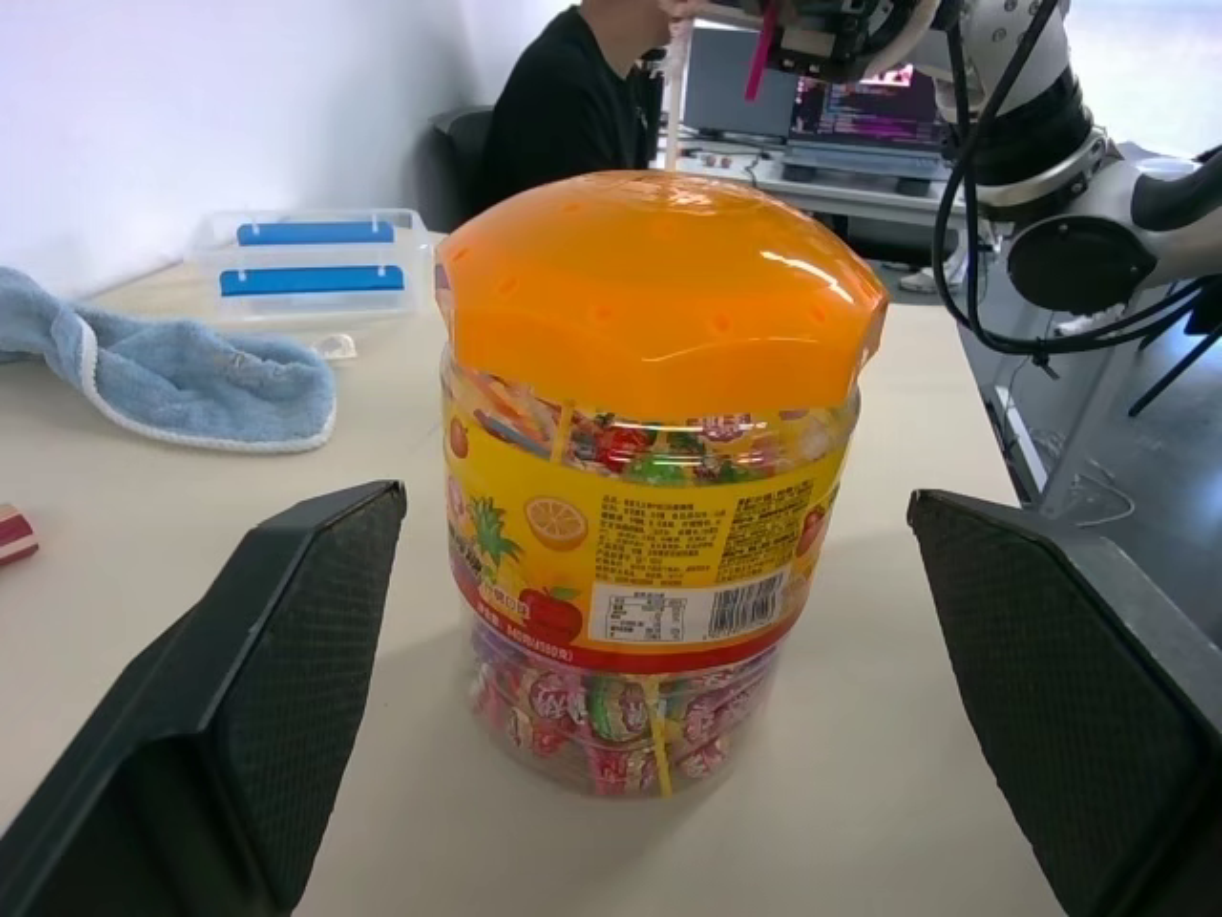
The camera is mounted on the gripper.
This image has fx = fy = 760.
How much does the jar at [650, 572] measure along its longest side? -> About 19 centimetres, I think.
